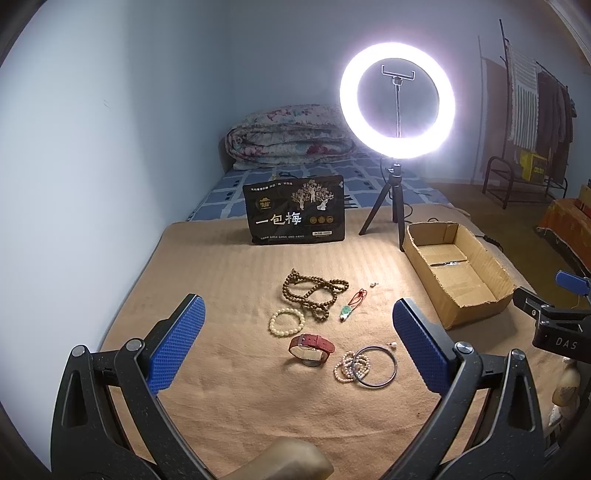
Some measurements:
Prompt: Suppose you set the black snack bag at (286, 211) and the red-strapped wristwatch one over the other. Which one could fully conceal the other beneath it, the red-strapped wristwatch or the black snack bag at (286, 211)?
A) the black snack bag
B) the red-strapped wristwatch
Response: A

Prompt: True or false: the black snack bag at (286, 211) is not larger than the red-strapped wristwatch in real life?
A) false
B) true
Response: A

